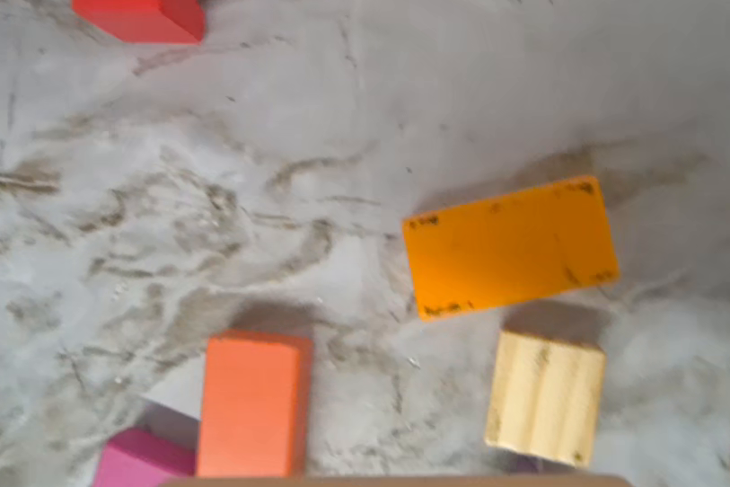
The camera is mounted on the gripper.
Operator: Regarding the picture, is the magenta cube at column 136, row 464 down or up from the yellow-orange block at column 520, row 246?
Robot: down
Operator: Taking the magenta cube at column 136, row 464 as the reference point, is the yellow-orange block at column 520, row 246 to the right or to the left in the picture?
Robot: right
